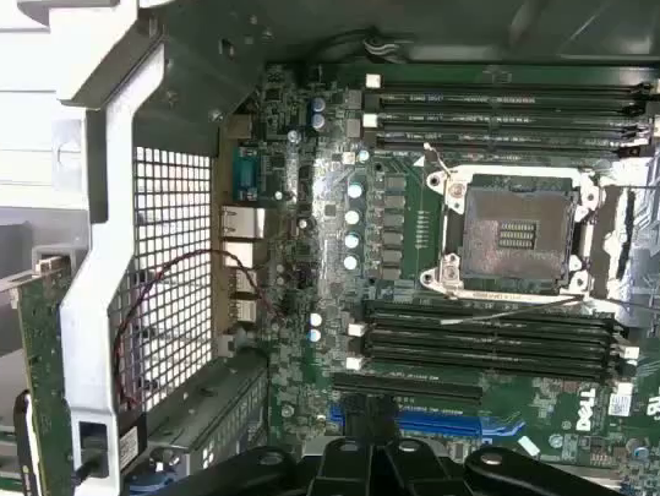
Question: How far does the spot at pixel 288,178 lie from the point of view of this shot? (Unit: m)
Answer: 0.303 m.

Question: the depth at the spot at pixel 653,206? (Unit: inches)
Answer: 10.2 in.

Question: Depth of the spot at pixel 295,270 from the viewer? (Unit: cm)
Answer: 30.8 cm.

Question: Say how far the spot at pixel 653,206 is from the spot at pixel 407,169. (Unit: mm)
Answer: 137 mm.

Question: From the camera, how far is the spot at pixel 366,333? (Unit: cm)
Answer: 30.2 cm.

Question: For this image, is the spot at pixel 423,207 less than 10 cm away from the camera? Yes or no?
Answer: No.

